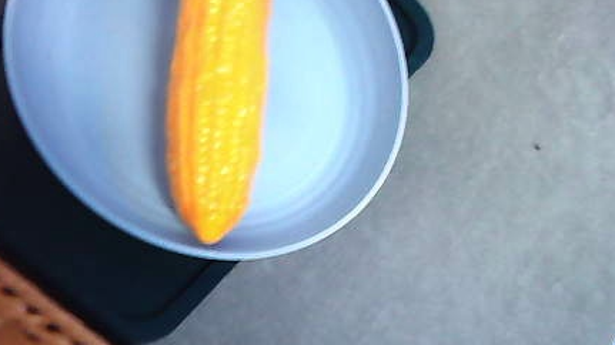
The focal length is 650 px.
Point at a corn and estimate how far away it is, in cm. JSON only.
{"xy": [216, 94], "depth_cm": 30.5}
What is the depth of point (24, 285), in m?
0.255
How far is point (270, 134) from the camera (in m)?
0.358
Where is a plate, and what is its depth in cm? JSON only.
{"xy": [338, 94], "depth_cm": 37.4}
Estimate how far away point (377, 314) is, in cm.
37.6
